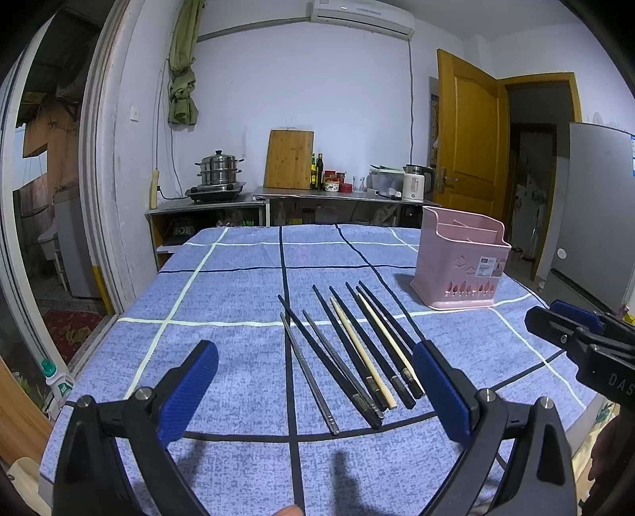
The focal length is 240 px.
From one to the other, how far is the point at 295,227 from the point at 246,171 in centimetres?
118.6

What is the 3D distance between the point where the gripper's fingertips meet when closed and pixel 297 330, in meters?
0.161

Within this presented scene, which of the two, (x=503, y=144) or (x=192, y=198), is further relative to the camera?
(x=503, y=144)

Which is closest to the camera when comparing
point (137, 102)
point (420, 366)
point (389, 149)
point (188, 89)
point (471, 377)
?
point (420, 366)

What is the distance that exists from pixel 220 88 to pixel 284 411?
6.422 feet

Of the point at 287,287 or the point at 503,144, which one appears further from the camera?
the point at 503,144

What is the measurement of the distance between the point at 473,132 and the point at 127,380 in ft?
6.959

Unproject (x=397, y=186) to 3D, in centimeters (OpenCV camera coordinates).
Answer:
(57.7, -59.5, 154.7)

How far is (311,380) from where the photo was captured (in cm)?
21.7

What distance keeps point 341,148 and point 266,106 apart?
25.36 inches

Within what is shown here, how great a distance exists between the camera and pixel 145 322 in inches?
10.47

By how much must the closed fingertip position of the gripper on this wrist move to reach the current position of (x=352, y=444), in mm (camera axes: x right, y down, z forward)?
(30, 99, 24)

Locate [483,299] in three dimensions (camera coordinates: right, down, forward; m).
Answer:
(0.282, 0.045, 0.336)

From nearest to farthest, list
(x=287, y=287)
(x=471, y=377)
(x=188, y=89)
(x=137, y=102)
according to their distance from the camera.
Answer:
(x=471, y=377) < (x=287, y=287) < (x=137, y=102) < (x=188, y=89)

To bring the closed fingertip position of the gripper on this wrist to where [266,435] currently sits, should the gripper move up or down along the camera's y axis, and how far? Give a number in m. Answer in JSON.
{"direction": "down", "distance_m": 0.093}

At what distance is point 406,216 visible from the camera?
174.6 cm

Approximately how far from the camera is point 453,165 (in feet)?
4.610

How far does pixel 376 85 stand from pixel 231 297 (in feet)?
6.336

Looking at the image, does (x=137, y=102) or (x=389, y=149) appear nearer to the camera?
(x=137, y=102)

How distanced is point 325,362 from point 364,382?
0.151ft

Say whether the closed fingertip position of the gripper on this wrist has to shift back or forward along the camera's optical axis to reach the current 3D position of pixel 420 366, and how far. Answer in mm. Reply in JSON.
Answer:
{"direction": "back", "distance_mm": 35}

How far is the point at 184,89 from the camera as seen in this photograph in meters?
1.129

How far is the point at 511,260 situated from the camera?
8.766 feet

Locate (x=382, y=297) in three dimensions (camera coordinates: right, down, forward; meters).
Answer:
(0.104, 0.038, 0.362)

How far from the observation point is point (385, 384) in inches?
8.37

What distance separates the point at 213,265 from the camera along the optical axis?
44.0cm

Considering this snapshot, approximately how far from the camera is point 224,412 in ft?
0.570
